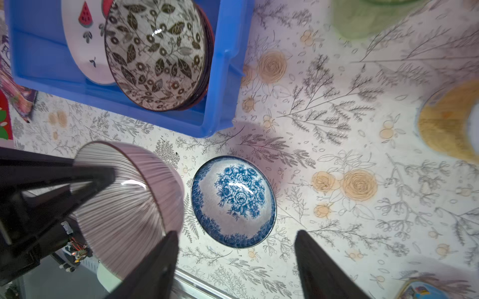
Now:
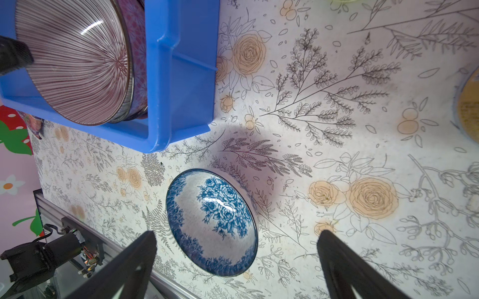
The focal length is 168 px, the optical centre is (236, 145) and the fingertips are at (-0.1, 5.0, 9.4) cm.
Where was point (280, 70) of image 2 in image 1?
[297, 82]
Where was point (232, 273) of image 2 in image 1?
[249, 244]
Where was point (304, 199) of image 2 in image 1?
[307, 186]
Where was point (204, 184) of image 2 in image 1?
[223, 172]
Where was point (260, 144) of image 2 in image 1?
[275, 140]
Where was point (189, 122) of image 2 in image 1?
[225, 116]
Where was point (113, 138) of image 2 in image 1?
[165, 123]
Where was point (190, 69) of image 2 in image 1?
[231, 74]
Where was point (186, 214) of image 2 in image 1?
[205, 197]
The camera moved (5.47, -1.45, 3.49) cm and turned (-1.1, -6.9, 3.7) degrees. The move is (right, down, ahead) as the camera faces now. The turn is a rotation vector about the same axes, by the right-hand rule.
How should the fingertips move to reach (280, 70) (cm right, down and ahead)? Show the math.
In image 1: (297, 82)
Lens distortion: small
Without the rotation = (297, 82) rotated by (1.1, 6.9, -3.7) degrees = (317, 70)
Parallax in x = 317 − 280 = 37 px
Pixels from centre = 317 − 236 = 81 px
Depth = (focal length × move right − pixels from centre × move ahead) ÷ parallax = (168 × 5.47 − 81 × 3.49) ÷ 37 = (918.96 − 282.69) ÷ 37 = 636.27 ÷ 37 = 17.2 cm
Right of the camera ≈ 4.5 cm
Down from the camera ≈ -7.2 cm
Offset = (right, down, depth) − fingertips = (4.5, -7.2, 17.2) − (-0.1, 5.0, 9.4) = (4.6, -12.2, 7.8) cm
Between the fingers? no
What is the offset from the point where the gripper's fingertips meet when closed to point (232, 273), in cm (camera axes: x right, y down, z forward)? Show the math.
In image 1: (249, 244)
Lens distortion: small
Without the rotation = (249, 244) rotated by (1.1, 6.9, -3.7) degrees = (276, 240)
Parallax in x = 276 − 232 = 44 px
Pixels from centre = 276 − 236 = 40 px
Depth = (focal length × move right − pixels from centre × move ahead) ÷ parallax = (168 × 5.47 − 40 × 3.49) ÷ 44 = (918.96 − 139.6) ÷ 44 = 779.36 ÷ 44 = 17.7 cm
Right of the camera ≈ -0.5 cm
Down from the camera ≈ 12.6 cm
Offset = (right, down, depth) − fingertips = (-0.5, 12.6, 17.7) − (-0.1, 5.0, 9.4) = (-0.4, 7.6, 8.3) cm
Between the fingers? no
